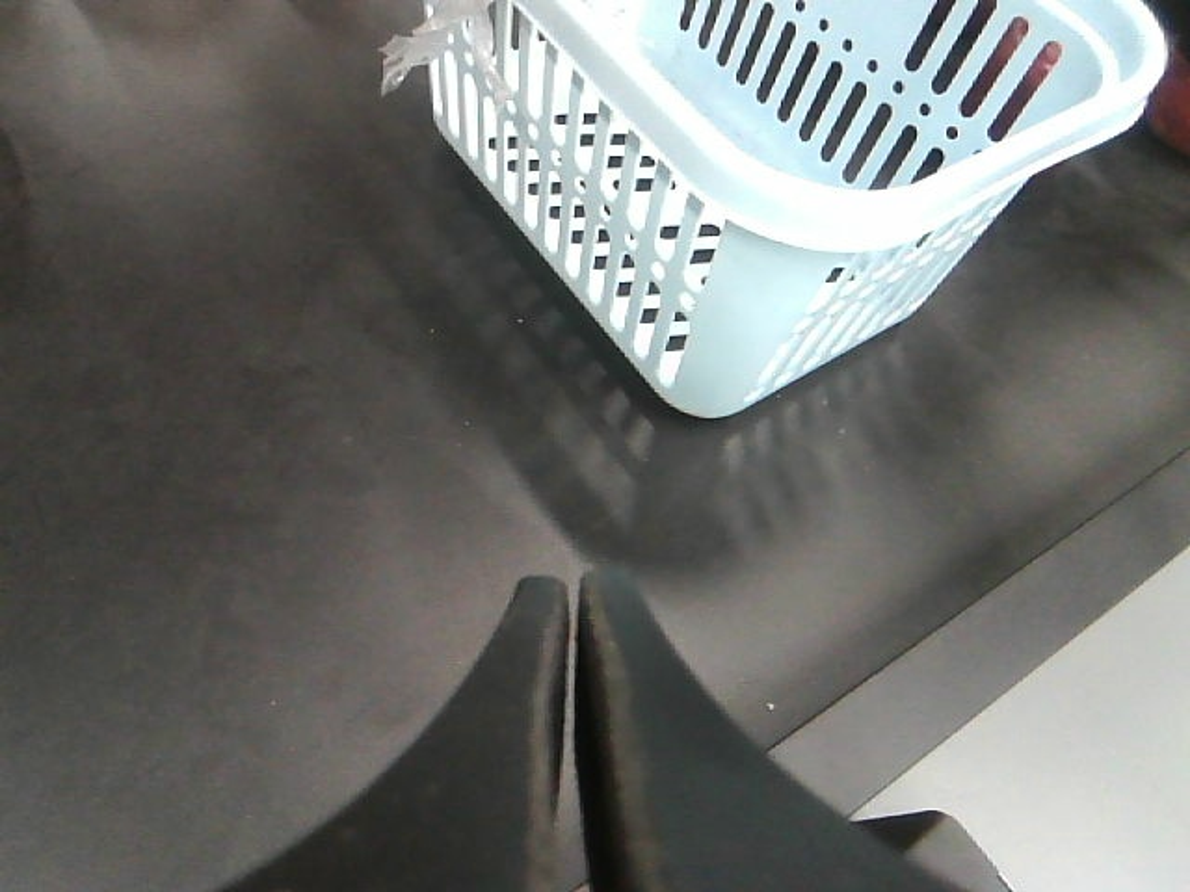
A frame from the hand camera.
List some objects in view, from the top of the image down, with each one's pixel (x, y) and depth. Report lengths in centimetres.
- red object: [1170, 103]; 51.3 cm
- white plastic basket: [742, 196]; 25.8 cm

